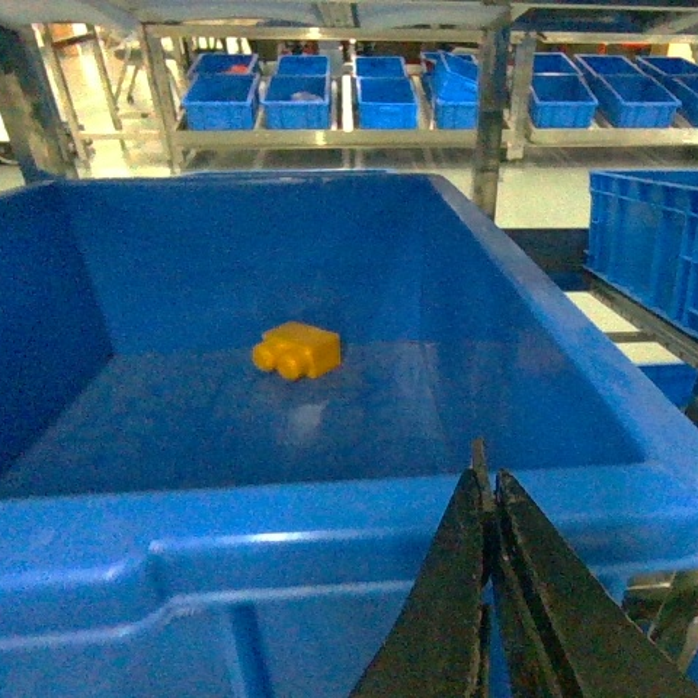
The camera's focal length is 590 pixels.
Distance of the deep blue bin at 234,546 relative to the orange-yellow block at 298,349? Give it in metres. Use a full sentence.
A string stretched from the orange-yellow block at 298,349 to the deep blue bin at 234,546 would measure 0.419 metres.

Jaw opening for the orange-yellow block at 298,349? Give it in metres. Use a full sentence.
The width across the orange-yellow block at 298,349 works out to 0.079 metres.

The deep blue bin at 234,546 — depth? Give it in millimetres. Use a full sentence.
From the lens, the deep blue bin at 234,546 is about 116 millimetres away.

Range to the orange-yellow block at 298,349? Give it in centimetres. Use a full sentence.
From the viewpoint of this photo, the orange-yellow block at 298,349 is 52.5 centimetres away.

